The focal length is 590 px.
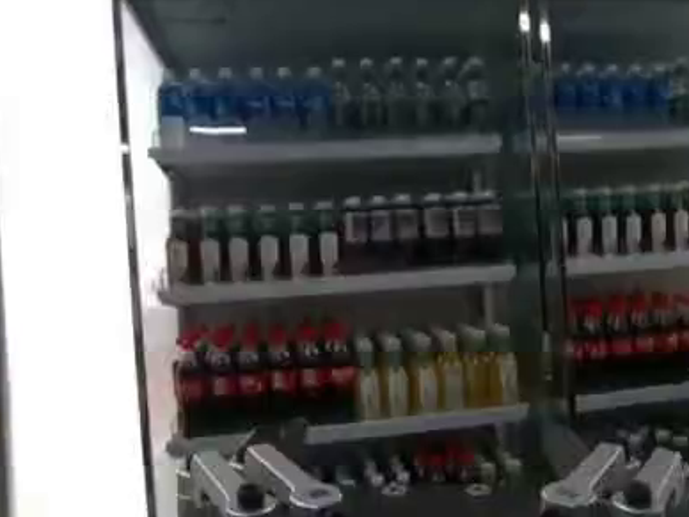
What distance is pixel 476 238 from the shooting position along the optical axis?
154.4 cm

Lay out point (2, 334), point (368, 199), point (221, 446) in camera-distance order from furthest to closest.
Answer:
point (2, 334), point (368, 199), point (221, 446)

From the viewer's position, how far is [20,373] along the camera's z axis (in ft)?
6.507

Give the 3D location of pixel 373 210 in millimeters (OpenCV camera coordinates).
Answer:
(79, -122, 1520)

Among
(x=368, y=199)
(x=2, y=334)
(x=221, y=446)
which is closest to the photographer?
(x=221, y=446)

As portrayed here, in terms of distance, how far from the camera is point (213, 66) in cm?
181.8

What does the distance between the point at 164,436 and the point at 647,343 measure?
1.251 metres

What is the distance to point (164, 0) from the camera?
148.2 centimetres

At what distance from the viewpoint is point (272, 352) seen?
1.441m

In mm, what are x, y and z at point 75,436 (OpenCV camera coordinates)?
(-887, 590, 1981)

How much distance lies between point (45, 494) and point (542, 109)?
193.9cm

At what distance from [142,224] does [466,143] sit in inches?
32.95

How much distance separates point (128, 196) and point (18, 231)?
0.912 meters

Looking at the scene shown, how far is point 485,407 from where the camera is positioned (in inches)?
57.34

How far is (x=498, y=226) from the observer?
1548 mm

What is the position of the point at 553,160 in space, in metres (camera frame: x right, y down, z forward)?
(0.508, -0.237, 1.399)

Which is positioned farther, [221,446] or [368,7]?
[368,7]

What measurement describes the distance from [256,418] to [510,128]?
0.975 meters

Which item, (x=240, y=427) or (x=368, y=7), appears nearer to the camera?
(x=240, y=427)

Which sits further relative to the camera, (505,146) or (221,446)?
(505,146)

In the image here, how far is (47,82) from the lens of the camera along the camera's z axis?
2.044 meters

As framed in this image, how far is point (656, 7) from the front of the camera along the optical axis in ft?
5.357

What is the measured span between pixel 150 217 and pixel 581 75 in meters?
1.221
